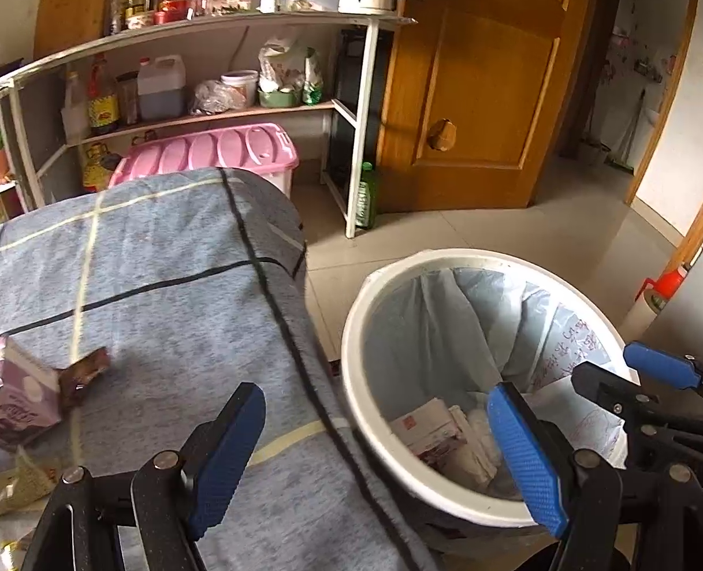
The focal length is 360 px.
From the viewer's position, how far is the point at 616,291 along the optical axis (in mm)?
1138

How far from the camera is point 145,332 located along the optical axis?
220 millimetres

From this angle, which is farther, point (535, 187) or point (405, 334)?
point (535, 187)

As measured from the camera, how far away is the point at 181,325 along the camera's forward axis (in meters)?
0.229

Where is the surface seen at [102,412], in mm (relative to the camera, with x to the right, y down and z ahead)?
(-157, 77, 172)

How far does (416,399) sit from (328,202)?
1.102m

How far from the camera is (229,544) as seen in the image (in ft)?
0.428

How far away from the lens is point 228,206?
1.141 feet

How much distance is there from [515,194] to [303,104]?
0.974 metres

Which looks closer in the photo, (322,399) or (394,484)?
(394,484)

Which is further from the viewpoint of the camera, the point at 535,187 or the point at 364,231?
the point at 535,187

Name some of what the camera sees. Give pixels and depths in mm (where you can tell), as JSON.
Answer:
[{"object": "brown wrapper", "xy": [89, 370], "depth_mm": 180}, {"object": "pink-lidded storage box", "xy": [210, 156], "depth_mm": 892}, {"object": "desk", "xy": [164, 257], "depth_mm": 278}, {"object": "purple milk carton", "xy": [8, 410]}, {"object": "wooden door", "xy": [487, 55], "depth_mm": 960}, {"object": "yellowish packet", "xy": [17, 488]}]

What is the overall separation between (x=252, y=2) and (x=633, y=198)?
246.8 cm

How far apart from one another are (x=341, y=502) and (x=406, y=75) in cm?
114.4

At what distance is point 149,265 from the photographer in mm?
269

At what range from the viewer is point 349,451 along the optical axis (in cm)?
17.8

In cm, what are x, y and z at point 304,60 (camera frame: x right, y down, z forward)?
(-16.8, -73.4, 99.0)

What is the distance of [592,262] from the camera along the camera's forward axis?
126.3 cm
